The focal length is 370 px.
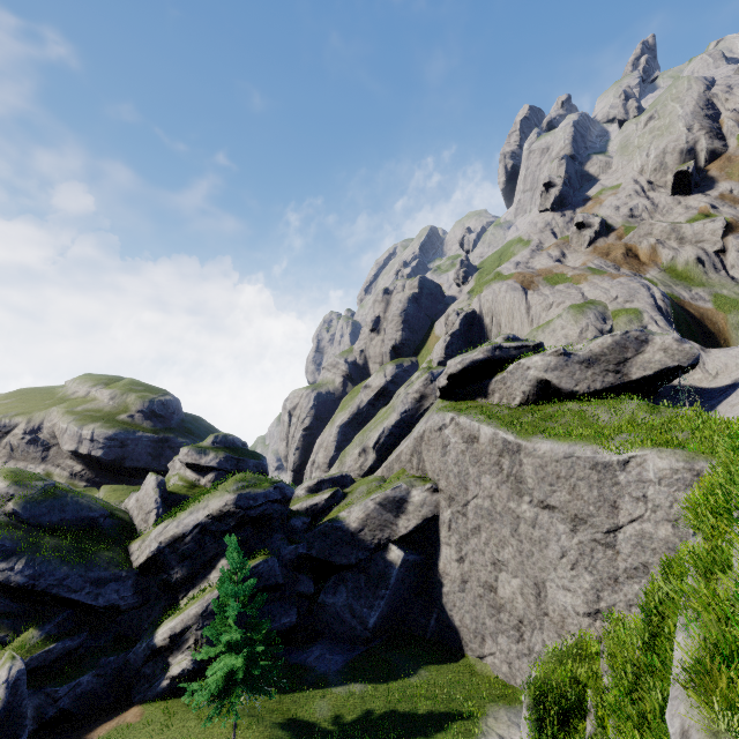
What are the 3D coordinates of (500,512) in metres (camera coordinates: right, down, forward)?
(8.80, 9.57, 24.80)

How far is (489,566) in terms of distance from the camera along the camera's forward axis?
2609 cm

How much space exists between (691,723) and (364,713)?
878 inches

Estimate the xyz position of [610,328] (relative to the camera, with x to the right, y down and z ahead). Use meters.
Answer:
(26.59, -4.53, 40.81)

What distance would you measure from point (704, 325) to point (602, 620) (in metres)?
42.9

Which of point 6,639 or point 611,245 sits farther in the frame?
point 611,245

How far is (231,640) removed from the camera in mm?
19188

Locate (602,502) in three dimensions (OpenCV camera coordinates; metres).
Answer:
(11.86, 6.80, 18.83)

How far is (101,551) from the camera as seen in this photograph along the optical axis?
27031mm

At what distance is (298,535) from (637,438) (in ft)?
79.9

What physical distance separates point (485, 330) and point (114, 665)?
54113 millimetres

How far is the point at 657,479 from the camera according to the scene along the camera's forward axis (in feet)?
55.7

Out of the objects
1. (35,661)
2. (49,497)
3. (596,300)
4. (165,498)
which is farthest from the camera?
(596,300)

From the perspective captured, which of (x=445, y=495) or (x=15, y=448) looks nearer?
(x=445, y=495)

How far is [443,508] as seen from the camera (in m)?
30.3

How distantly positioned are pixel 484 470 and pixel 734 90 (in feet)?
341

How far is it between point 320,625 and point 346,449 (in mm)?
18036

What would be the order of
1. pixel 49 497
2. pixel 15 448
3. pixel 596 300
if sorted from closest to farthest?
pixel 49 497, pixel 596 300, pixel 15 448

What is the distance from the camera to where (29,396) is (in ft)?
197

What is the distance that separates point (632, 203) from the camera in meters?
67.8

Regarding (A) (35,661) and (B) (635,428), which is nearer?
(B) (635,428)

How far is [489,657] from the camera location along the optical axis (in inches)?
1000

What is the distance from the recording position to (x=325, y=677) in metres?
25.7
